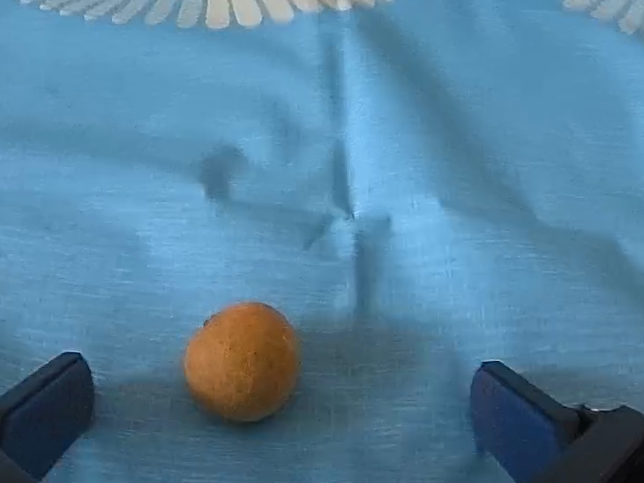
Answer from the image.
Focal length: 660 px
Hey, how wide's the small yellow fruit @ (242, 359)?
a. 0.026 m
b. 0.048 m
a
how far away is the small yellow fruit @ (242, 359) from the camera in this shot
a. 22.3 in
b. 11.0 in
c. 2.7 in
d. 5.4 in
d
